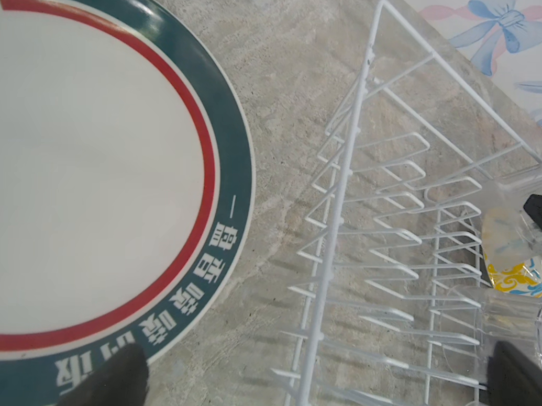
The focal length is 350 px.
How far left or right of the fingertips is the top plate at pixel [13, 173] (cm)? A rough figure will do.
Approximately 15 centimetres to the left.

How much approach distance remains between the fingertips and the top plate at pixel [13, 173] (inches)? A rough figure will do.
4 inches from the fingertips.

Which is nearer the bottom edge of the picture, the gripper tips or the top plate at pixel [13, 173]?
The gripper tips are nearer the bottom of the picture than the top plate at pixel [13, 173].

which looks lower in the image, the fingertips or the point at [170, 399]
In the image, the point at [170, 399] appears lower than the fingertips.

